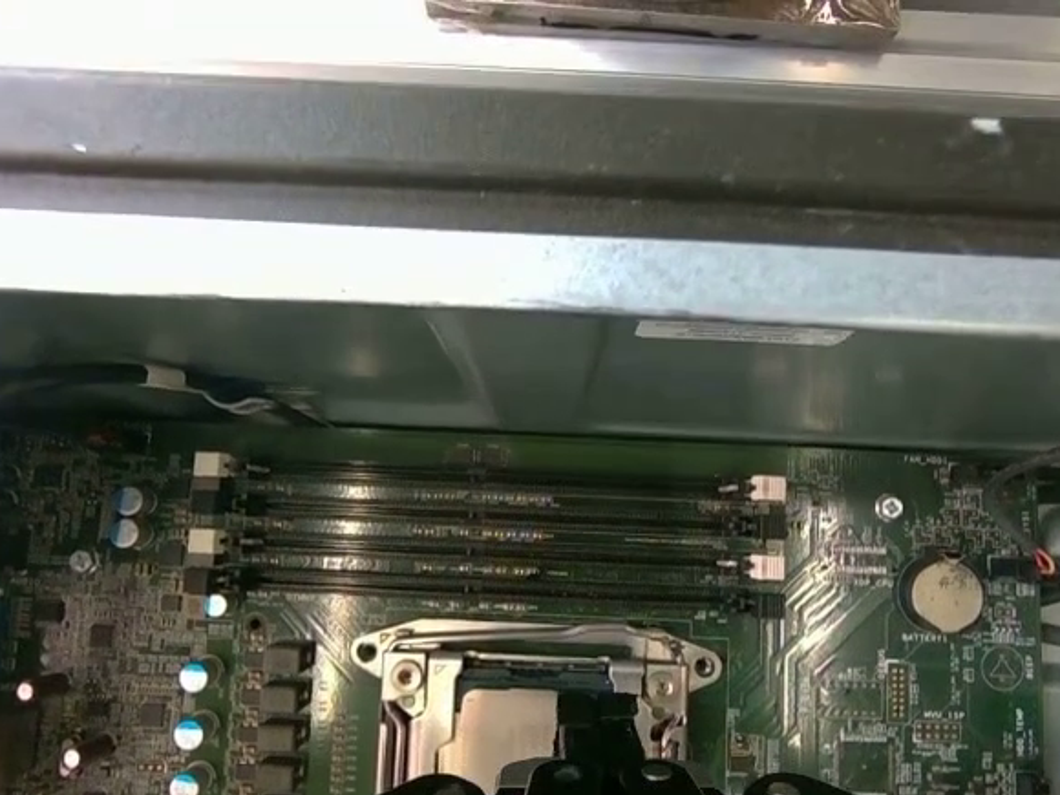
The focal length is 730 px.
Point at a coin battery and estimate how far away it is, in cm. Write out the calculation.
Position in the image: (942, 589)
Edge pixels: (910, 562), (973, 625)
Span in the image = sqrt((973 - 910)**2 + (625 - 562)**2) = 89 px
True span ~ 2.3 cm
Distance = focal length * true span / span in the image = 730 * 2.3 / 89 = 18.9 cm
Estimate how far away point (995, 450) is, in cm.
19.3
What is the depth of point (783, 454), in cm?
20.8
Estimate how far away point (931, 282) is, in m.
0.06
